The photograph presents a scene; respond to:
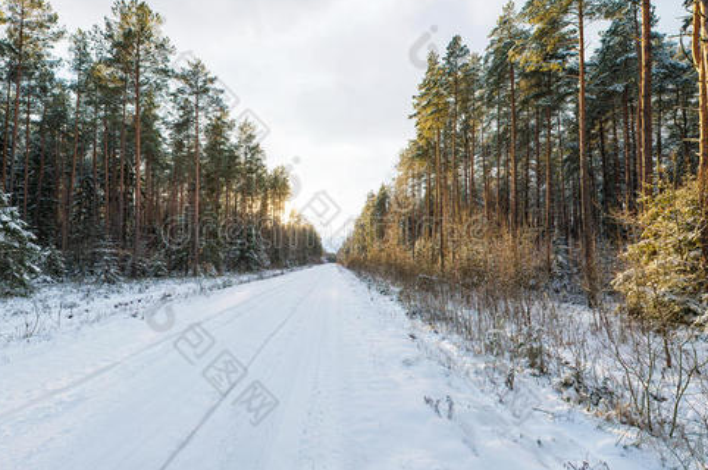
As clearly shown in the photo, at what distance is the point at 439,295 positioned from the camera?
38.3 ft

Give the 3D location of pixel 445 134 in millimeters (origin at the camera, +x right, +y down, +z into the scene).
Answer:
(6713, -7612, 23347)

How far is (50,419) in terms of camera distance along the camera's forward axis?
283cm

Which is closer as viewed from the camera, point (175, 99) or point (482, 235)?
point (482, 235)

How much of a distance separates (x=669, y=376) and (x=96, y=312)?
12.4 meters

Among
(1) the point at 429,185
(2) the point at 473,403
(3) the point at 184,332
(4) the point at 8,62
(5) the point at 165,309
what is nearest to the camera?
(2) the point at 473,403

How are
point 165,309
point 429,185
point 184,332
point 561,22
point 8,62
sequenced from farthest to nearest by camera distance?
point 429,185, point 8,62, point 561,22, point 165,309, point 184,332

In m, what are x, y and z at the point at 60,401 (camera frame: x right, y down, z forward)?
(-3.06, 1.72, 3.16)

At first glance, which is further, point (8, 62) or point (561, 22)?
point (8, 62)

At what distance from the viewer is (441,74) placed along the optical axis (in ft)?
61.0

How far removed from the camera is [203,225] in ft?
80.0

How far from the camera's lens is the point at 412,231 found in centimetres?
5062

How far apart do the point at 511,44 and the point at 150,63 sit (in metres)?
20.8

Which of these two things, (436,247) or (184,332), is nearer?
(184,332)

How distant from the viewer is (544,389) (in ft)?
14.6

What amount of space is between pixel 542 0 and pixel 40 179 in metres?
30.1

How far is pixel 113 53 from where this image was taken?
15.3 meters

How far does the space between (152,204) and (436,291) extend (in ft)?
106

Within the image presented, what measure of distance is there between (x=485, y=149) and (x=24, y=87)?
32.0 m

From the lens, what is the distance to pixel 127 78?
1592cm

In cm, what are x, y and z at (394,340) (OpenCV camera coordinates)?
(81, 218, 681)

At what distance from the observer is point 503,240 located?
31.4 feet

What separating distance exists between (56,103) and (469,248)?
88.8 feet
